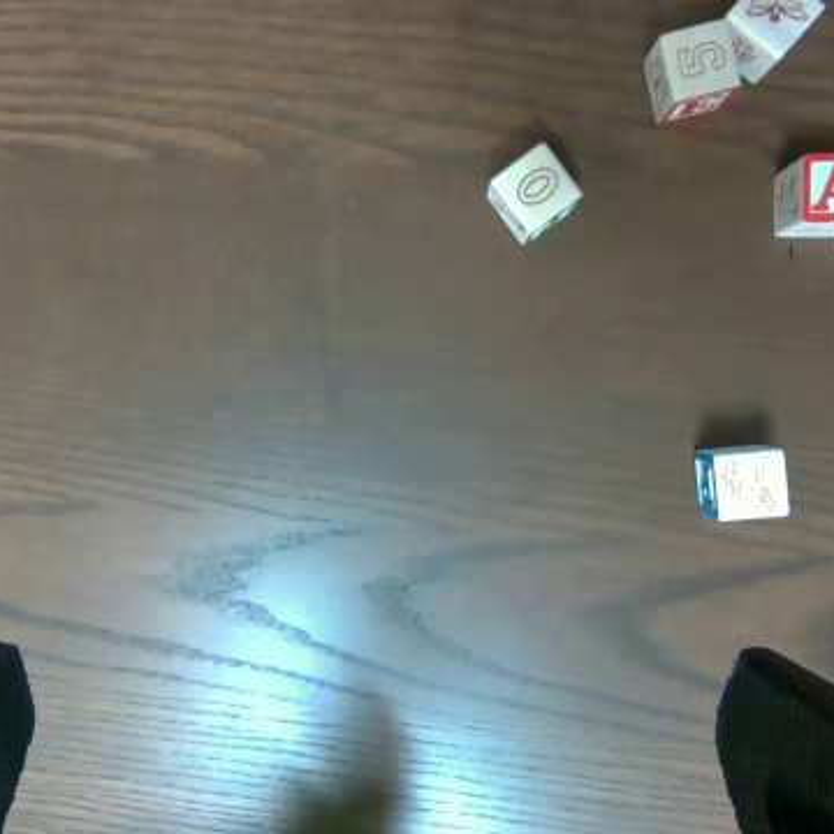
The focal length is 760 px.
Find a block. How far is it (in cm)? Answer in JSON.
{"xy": [533, 193], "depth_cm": 33.6}
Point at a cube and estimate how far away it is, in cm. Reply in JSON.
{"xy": [740, 471], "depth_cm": 33.0}
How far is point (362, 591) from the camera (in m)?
0.381
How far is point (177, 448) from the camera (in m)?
0.389
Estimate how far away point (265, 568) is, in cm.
38.6
